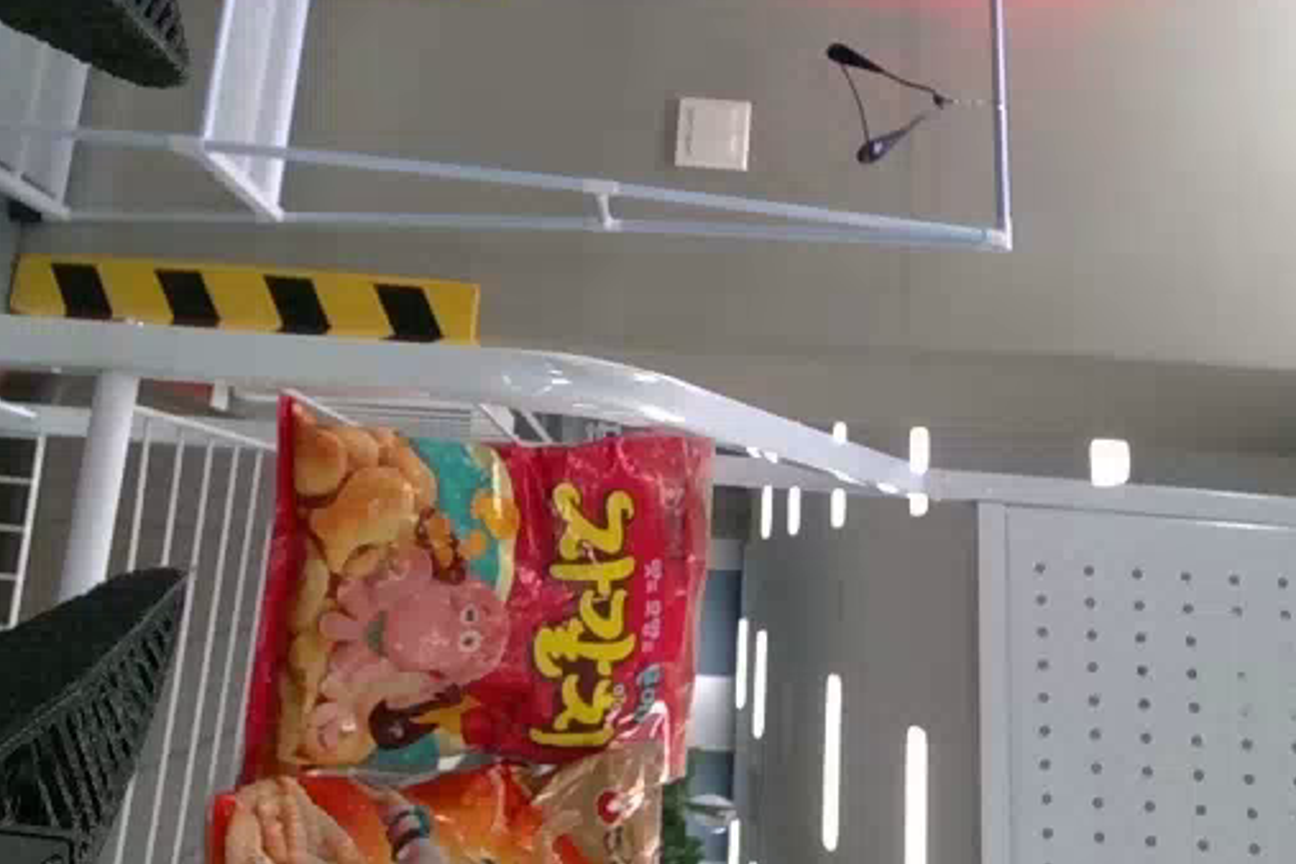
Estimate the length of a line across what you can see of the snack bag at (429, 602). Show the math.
Real size ~ 21.0 cm
Edge pixels: (268, 589), (696, 624)
Size in the image = sqrt((696 - 268)**2 + (624 - 589)**2) = 429 px
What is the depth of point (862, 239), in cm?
145.4
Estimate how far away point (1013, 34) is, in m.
1.711
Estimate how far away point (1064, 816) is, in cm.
49.0
